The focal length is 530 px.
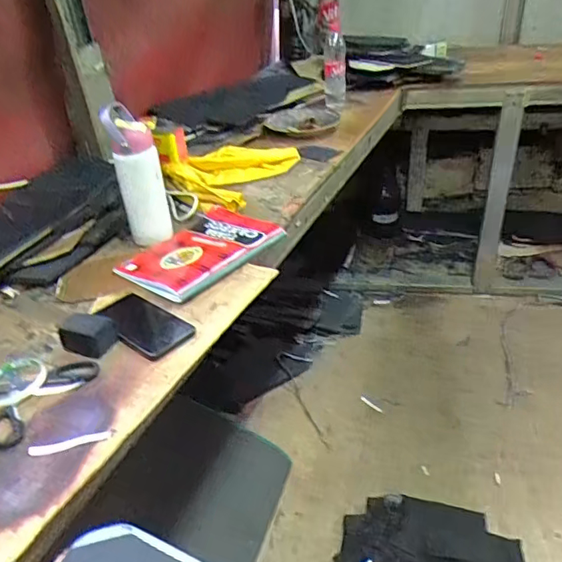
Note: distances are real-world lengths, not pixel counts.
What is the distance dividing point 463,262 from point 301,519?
1.228 meters

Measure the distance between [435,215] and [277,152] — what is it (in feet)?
4.358

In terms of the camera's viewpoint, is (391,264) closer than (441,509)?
No

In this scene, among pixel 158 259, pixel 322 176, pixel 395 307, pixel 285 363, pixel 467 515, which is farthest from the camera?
pixel 395 307

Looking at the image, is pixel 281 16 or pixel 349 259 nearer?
pixel 281 16

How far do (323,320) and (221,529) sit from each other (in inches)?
31.59

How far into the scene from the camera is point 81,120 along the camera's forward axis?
118.0 cm

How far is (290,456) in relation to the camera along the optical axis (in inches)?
57.23

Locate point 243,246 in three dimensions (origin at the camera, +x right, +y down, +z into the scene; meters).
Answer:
(-0.063, -0.057, 0.890)

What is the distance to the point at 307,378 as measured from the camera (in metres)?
1.689

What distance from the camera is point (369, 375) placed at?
1.708 m

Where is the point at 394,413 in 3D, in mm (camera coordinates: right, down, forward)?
(340, 398, 1597)

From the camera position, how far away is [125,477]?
1.234 metres

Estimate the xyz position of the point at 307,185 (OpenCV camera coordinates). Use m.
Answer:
(0.057, -0.203, 1.134)

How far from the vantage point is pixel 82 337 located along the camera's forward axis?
69.4 cm

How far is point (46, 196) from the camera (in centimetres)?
99.0

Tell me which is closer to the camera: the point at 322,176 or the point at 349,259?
the point at 322,176

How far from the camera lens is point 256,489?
1.363m

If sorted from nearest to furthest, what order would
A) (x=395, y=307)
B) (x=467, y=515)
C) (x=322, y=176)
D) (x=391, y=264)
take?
(x=322, y=176)
(x=467, y=515)
(x=395, y=307)
(x=391, y=264)

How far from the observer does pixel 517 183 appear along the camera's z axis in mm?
2191

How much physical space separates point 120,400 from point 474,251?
1822 millimetres

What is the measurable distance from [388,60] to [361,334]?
893mm

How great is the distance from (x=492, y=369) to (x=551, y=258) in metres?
0.703
